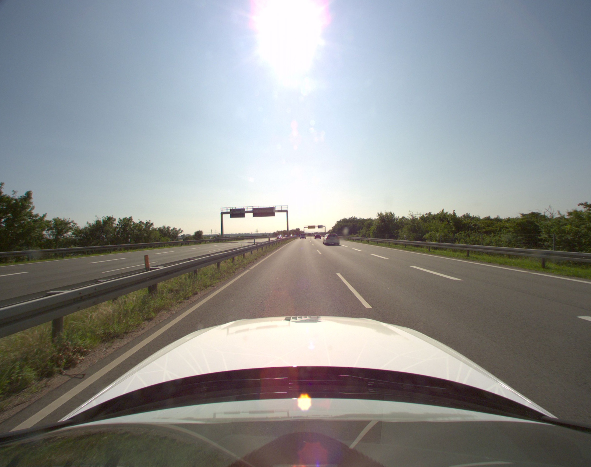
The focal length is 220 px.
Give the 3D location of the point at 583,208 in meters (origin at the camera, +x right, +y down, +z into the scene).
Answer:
(12.52, -1.03, 9.74)

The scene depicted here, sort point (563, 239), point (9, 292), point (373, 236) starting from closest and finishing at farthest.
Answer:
point (9, 292) < point (563, 239) < point (373, 236)

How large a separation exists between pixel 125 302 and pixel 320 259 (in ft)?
33.1

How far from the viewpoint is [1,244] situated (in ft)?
53.6

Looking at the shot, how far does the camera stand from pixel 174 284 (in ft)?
19.5

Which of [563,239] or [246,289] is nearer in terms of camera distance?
[246,289]

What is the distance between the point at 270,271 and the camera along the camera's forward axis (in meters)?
8.97

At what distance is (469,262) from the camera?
1150cm

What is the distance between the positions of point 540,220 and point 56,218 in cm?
3801

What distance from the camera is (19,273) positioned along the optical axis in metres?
10.1

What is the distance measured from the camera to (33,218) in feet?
59.4

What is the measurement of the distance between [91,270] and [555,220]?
2269 cm

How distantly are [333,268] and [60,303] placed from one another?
8.18 meters

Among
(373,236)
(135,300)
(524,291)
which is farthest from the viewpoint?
(373,236)

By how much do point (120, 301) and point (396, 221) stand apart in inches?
1308

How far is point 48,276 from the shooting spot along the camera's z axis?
9.51 metres

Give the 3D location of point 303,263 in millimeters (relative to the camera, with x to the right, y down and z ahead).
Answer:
(185, 1594, 11528)

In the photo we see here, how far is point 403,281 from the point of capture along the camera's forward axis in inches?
273

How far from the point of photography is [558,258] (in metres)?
8.32

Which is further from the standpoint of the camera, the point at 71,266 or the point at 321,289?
the point at 71,266

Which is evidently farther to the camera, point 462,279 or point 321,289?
point 462,279

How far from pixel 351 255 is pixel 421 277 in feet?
25.1

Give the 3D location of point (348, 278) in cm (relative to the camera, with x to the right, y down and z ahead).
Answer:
(165, 155, 748)
